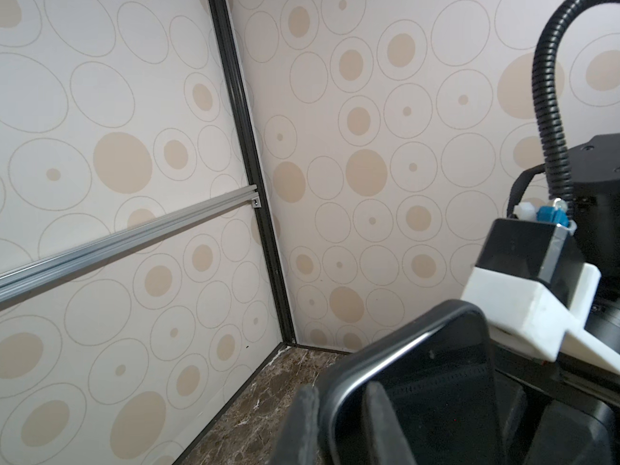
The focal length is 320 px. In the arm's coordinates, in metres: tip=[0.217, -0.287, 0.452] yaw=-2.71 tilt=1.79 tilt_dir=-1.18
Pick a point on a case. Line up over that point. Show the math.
Case: at (444, 379)
Where the gripper would land: (335, 404)
Error right in the picture ~ 0.035 m
Error up in the picture ~ 0.014 m
Picture right, in the arm's axes = (cos(yaw), sin(yaw)) = (cos(-2.71), sin(-2.71)) = (-0.908, -0.418)
Picture up, in the arm's axes = (-sin(yaw), cos(yaw)) = (0.418, -0.908)
Move = error right * picture right + error up * picture up = 0.035 * (-0.908, -0.418) + 0.014 * (0.418, -0.908) = (-0.026, -0.027) m
Goal = tip + move = (0.217, -0.287) + (-0.026, -0.027) = (0.191, -0.314) m
Length of the move = sqrt((-0.026)**2 + (-0.027)**2) = 0.037 m
Lined up already (within 0.02 m)? 0.037 >= 0.02, so no
